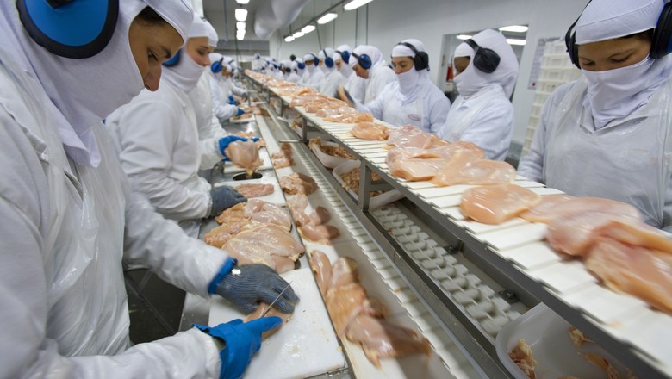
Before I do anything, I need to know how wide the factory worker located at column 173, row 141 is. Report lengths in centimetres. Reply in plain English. I'd estimate 40.3 centimetres.
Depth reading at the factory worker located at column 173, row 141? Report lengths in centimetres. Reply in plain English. Close to 125.4 centimetres.
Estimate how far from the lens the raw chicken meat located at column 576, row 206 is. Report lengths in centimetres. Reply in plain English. 61.2 centimetres or so.
